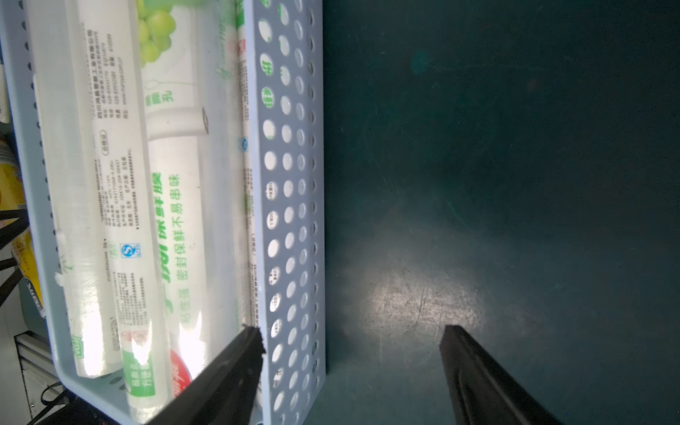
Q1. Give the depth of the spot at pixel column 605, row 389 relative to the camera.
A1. 0.138 m

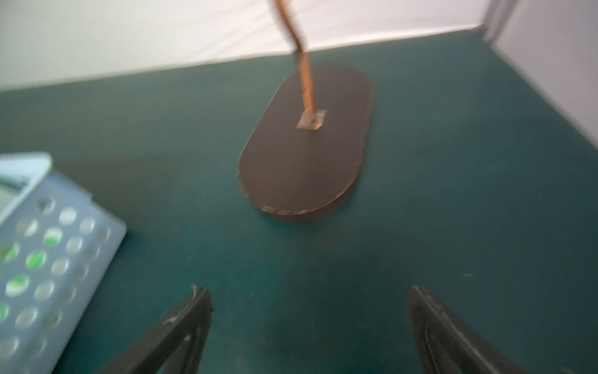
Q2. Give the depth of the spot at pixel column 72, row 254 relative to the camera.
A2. 0.156 m

